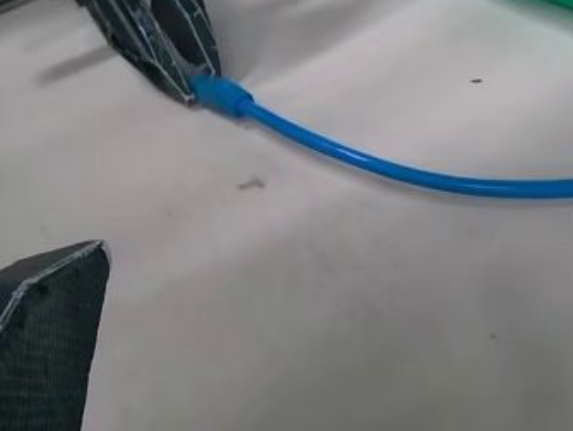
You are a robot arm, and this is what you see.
Operator: depth of point x=130, y=28
(in millimetres) Just the number.
Robot: 243
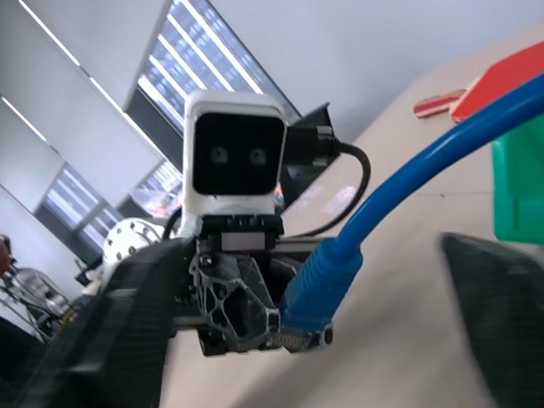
Operator: depth of point x=295, y=132
(in millimetres) Just the number.
Robot: 204
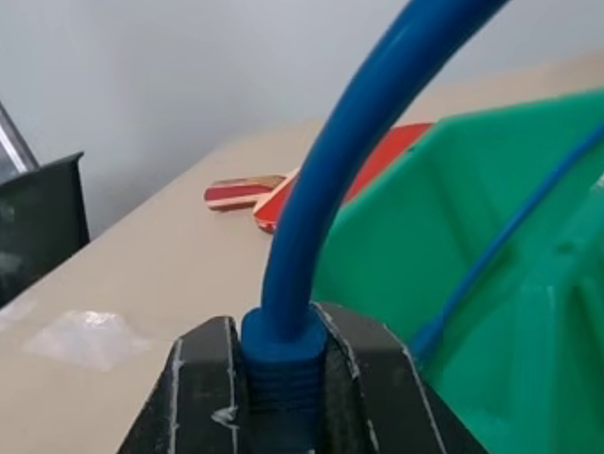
Operator: depth of point x=238, y=426
(in millimetres) Just the number.
Robot: 68
